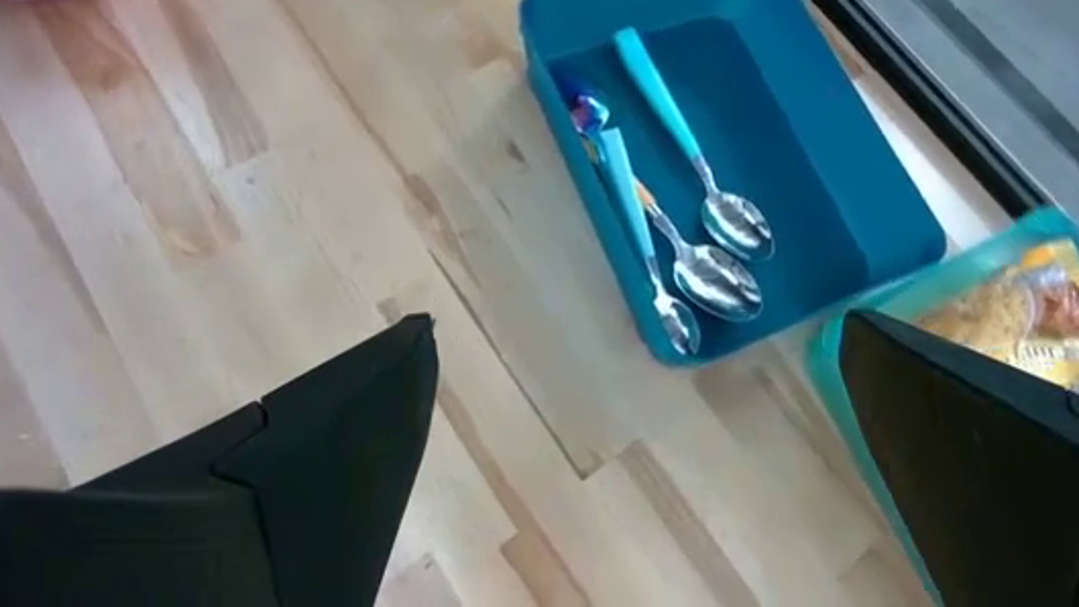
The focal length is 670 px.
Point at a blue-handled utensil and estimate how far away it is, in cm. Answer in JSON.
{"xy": [735, 223], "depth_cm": 42.8}
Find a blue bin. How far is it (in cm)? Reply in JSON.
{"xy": [794, 145], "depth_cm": 47.8}
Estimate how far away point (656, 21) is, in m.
0.489
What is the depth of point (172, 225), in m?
0.402
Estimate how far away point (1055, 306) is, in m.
0.359
